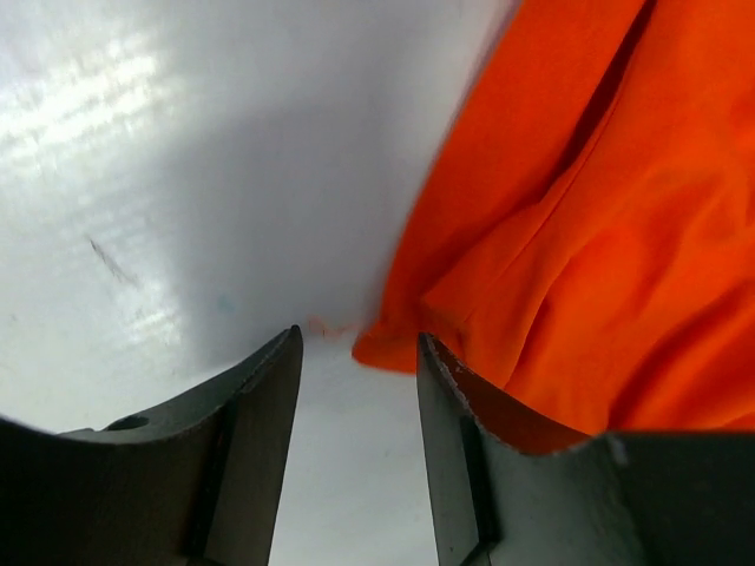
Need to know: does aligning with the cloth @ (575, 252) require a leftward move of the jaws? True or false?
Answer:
False
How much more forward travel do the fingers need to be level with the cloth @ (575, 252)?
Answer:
The remaining forward travel before the fingers are even with the cloth @ (575, 252) is 2.9 centimeters.
